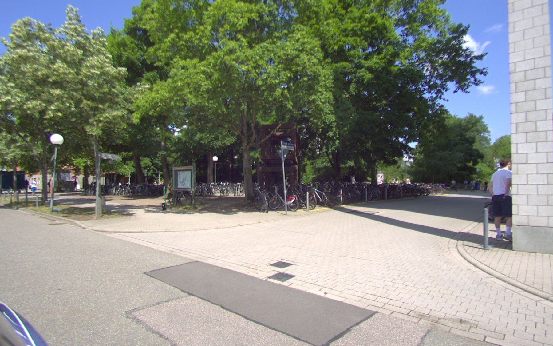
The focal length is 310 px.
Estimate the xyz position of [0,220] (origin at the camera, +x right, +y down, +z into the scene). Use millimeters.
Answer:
(-12210, 2065, 13158)

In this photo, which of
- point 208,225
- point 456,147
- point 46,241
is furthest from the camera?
point 456,147

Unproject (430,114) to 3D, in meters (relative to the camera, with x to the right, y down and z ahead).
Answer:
(10.48, -3.90, 21.34)

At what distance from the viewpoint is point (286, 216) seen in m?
12.5

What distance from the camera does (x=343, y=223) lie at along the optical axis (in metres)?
10.7

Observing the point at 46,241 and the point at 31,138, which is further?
the point at 31,138

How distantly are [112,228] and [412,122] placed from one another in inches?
675

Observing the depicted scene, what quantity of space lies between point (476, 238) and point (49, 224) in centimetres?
1506

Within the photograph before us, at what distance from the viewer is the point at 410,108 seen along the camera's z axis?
1926 cm

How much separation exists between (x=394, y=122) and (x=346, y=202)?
638cm

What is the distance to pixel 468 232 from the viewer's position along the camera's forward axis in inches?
352

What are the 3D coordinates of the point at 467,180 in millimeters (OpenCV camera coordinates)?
(35639, 1479, 58672)

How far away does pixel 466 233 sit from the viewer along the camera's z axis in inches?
340

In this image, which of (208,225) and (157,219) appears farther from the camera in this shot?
(157,219)

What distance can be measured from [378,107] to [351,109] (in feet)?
15.7

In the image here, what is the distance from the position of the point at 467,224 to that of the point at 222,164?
41383mm

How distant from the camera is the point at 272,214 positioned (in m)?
13.1

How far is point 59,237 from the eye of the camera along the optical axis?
29.1 ft

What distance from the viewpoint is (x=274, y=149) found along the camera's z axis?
23482 millimetres

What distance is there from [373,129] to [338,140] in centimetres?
455

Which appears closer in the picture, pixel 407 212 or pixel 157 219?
pixel 157 219

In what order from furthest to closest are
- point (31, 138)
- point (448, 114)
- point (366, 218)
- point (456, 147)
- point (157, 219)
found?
point (456, 147) > point (448, 114) > point (31, 138) > point (157, 219) > point (366, 218)

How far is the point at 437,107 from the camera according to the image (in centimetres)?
2538
